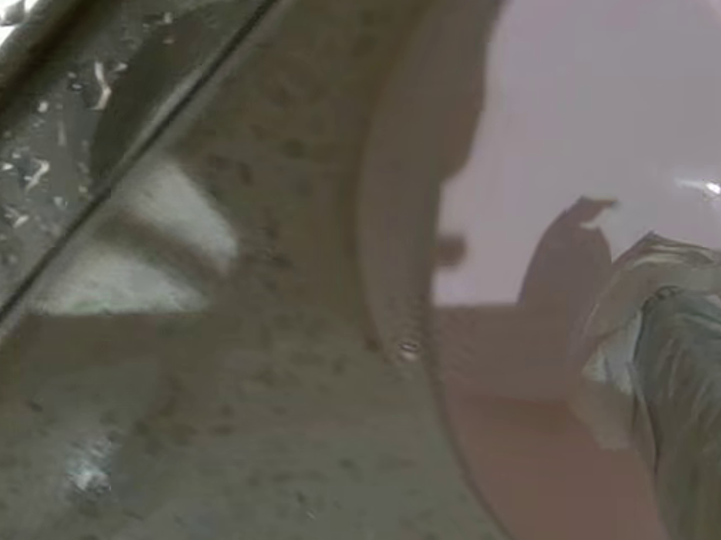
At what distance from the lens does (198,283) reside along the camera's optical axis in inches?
6.87

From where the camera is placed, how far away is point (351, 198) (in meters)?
0.181

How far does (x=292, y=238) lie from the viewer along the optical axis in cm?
18.0

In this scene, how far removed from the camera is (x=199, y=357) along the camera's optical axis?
0.175 meters

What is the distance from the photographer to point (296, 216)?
0.180 meters

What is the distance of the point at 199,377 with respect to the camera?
0.175 meters

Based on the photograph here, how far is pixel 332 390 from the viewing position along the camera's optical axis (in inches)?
7.25

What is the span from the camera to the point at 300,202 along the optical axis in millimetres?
180

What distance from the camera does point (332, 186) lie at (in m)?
0.181

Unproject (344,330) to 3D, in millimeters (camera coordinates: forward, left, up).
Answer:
(184, 4, -12)
